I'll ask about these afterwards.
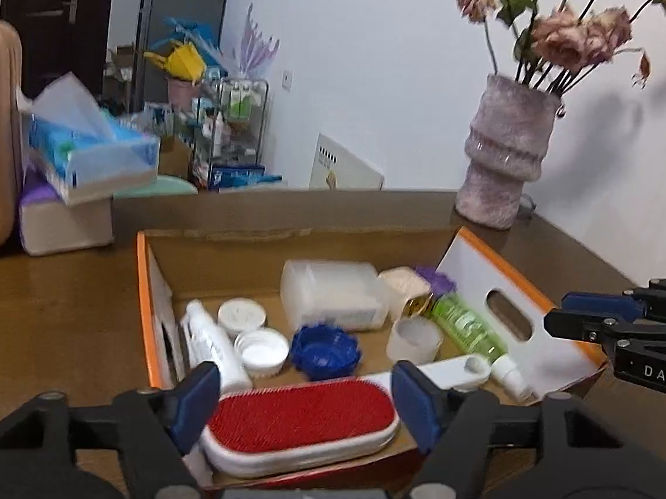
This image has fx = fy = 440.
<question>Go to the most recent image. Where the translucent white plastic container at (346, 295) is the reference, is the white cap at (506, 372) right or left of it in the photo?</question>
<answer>right</answer>
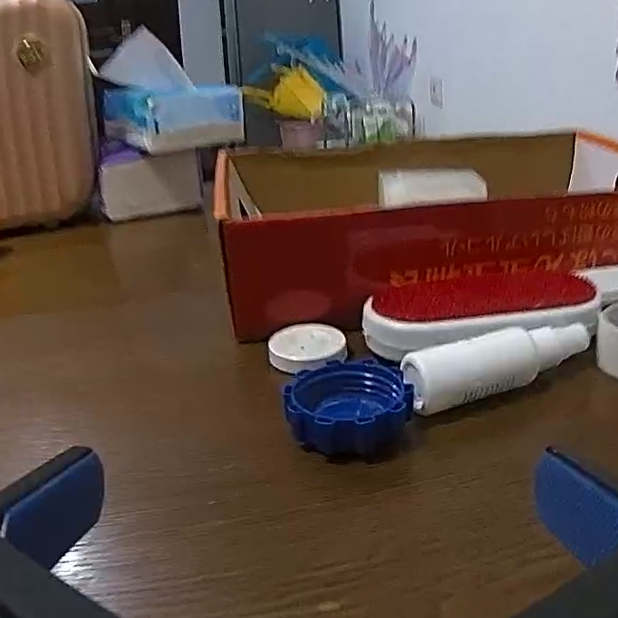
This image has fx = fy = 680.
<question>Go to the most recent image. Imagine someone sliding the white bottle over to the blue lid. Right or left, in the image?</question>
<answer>left</answer>
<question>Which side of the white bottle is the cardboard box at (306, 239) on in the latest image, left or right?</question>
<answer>left</answer>
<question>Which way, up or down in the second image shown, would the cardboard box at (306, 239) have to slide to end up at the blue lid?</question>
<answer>down</answer>
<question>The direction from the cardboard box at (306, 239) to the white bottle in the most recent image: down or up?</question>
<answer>down</answer>
